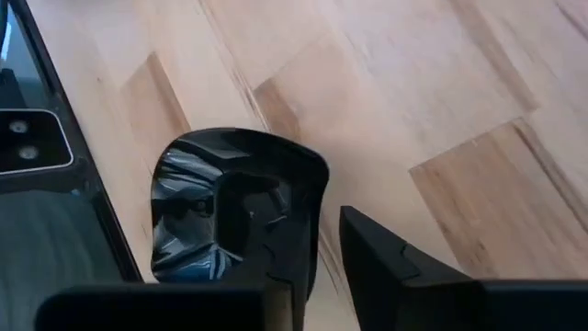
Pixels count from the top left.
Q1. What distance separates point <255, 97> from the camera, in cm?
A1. 13.8 centimetres.

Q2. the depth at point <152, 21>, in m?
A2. 0.163 metres.

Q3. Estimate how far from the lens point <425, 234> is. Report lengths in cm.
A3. 11.0 centimetres.

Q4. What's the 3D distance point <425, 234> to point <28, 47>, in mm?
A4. 296 millimetres.

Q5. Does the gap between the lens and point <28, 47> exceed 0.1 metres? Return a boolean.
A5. True

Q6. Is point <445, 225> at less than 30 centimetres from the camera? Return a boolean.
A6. True

